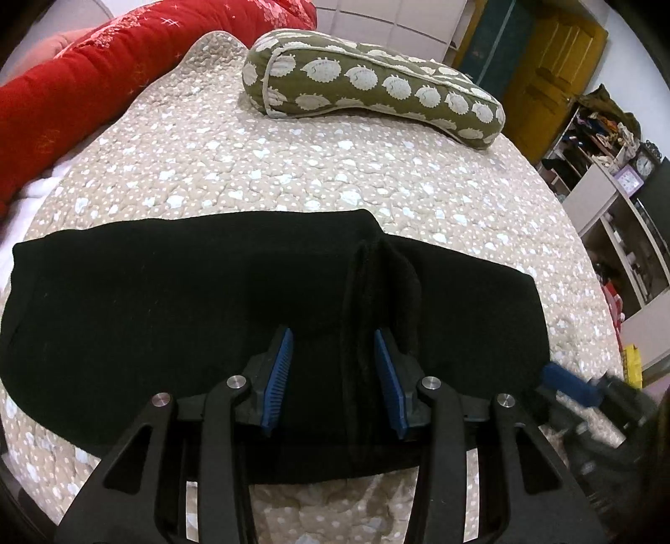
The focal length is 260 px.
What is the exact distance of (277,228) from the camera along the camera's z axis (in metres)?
0.152

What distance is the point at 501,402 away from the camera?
0.064m

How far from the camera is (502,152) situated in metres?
0.416

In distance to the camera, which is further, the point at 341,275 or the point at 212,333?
the point at 341,275

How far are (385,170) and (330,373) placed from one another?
0.210m

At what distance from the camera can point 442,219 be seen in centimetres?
22.3

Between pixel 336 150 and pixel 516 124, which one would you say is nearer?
pixel 336 150

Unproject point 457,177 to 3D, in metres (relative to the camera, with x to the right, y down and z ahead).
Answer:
(0.158, -0.120, 0.280)

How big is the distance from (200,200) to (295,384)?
6.10 inches

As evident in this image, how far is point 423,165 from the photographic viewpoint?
27.6 cm

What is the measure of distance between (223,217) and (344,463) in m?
0.155

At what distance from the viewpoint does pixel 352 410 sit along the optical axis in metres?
0.108

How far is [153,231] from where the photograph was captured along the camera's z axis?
13.4 cm

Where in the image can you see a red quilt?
(105,80)

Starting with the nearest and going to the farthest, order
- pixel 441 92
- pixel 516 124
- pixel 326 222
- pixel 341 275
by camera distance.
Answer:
1. pixel 341 275
2. pixel 326 222
3. pixel 441 92
4. pixel 516 124

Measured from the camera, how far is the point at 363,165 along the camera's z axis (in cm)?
24.3

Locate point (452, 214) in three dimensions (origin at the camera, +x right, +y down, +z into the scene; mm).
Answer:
(120, -59, 232)

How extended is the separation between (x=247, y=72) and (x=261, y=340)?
0.325 meters
